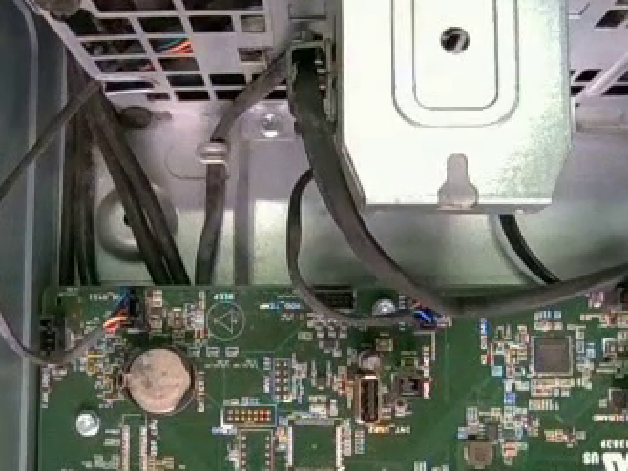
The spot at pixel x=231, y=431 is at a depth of 23.3 cm.
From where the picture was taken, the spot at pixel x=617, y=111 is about 26.6 cm away.
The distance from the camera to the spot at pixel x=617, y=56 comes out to 22.4 cm.
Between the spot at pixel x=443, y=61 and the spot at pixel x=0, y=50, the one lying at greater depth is the spot at pixel x=0, y=50.
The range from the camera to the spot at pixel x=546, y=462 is 23.2 cm.
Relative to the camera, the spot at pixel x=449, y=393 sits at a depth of 23.5 cm.
